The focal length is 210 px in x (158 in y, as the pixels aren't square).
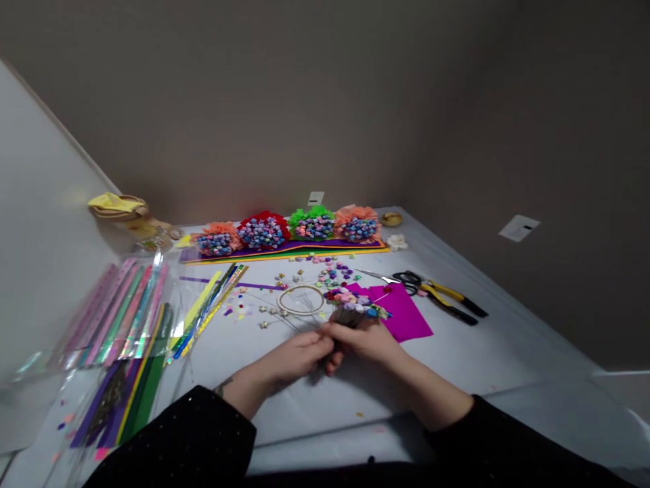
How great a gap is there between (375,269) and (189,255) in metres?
0.421

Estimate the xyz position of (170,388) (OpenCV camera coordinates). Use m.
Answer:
(-0.227, 0.284, 0.280)

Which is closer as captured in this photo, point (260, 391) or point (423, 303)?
point (260, 391)

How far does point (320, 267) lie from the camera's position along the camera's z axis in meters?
0.494

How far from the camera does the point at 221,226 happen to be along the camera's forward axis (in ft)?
1.493

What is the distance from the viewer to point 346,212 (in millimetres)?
553

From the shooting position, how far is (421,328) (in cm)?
41.4

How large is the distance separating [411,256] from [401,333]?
0.248 m

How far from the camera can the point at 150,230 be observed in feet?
1.422

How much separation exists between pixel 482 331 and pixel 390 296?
0.158 meters

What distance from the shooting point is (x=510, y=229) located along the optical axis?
47.0 centimetres

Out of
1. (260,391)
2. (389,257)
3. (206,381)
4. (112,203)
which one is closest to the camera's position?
(260,391)

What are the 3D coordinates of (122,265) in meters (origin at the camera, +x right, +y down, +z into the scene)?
(-0.465, 0.065, 0.422)

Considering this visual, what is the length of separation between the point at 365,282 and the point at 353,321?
0.178 meters

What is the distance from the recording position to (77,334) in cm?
30.0

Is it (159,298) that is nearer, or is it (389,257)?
(159,298)

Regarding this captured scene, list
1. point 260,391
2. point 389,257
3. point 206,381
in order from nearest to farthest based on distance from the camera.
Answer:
point 260,391 < point 206,381 < point 389,257

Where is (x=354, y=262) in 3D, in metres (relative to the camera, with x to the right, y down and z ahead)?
(0.066, 0.058, 0.524)

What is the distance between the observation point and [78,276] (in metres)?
0.351

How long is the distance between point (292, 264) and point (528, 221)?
1.499ft

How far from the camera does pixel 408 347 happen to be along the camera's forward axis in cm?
38.4

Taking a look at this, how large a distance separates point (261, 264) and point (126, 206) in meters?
0.316

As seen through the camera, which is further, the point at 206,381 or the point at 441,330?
the point at 441,330
